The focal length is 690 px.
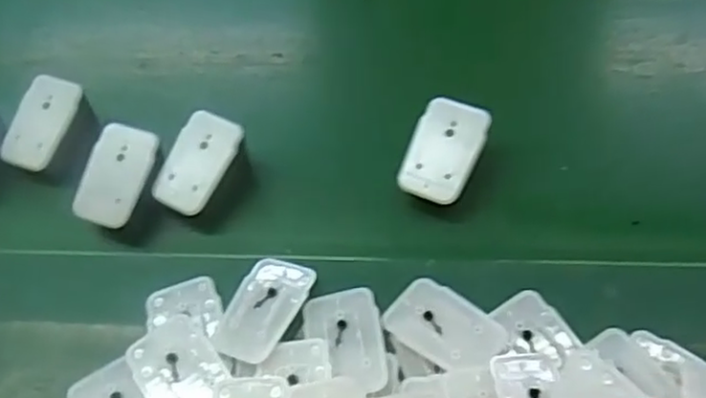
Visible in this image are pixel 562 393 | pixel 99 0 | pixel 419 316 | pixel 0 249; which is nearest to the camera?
pixel 562 393

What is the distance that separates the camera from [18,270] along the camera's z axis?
0.459 metres

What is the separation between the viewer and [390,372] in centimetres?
39.8

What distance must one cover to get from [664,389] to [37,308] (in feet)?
1.259

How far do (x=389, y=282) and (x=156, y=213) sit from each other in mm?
176

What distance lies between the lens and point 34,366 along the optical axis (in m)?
0.426

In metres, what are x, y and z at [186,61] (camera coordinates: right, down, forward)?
(-0.133, -0.110, 0.554)

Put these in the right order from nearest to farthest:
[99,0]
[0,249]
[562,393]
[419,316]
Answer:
[562,393] < [419,316] < [0,249] < [99,0]

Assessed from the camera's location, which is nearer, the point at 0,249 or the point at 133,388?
the point at 133,388

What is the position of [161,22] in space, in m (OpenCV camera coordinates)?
(-0.220, -0.202, 0.794)

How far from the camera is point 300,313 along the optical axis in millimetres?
427

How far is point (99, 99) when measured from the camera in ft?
1.753

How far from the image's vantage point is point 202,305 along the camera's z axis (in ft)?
1.426

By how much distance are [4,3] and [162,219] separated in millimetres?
402

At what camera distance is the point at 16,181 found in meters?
0.509

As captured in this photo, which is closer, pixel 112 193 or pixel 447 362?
pixel 447 362

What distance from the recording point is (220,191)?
49.6 cm

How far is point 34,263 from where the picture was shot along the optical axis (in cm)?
46.4

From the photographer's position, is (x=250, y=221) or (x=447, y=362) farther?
(x=250, y=221)

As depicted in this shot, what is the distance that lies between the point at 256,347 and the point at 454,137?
18.4 centimetres

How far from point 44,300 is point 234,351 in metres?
0.142

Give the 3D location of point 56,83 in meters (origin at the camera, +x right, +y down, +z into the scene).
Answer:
(-0.215, -0.084, 0.506)

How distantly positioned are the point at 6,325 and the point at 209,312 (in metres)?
0.133
